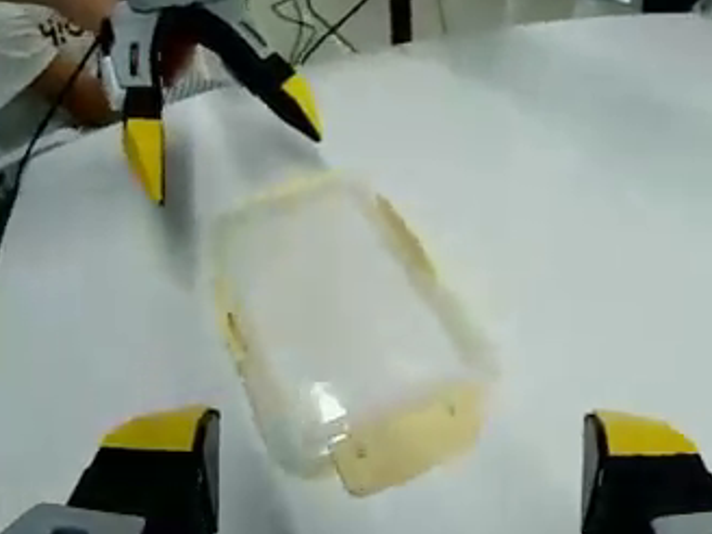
**Compute the norm of the vector from the point at (x=647, y=428) to the container near (x=339, y=318).**
165mm

**Compute the norm of the vector from the point at (x=428, y=396) to the point at (x=641, y=163).**
256mm

**Compute the norm of the vector from the point at (x=372, y=491) to the point at (x=44, y=302).**
243mm

**Compute the norm of the vector from the point at (x=53, y=55) to the point at (x=296, y=239).**
690mm

**From this vantage point, how far off is the container near (x=339, y=318)?**
234mm

**How far does the camera sit from the point at (x=647, y=428)?**
87mm

